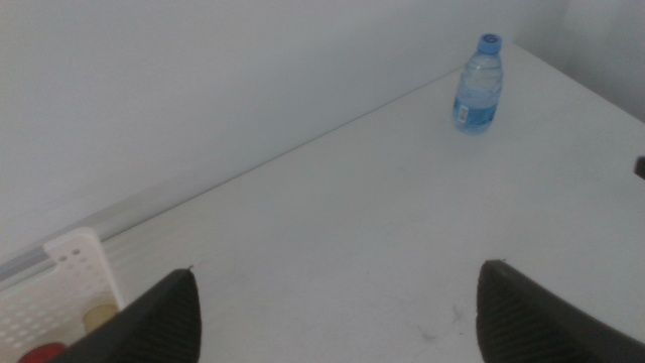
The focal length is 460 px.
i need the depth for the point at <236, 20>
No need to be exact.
The depth is 22 inches.
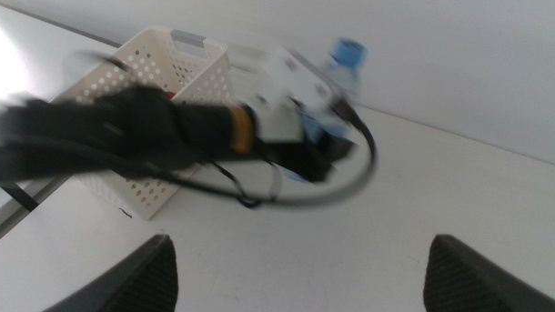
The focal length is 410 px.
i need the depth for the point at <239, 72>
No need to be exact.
The depth is 31 inches.
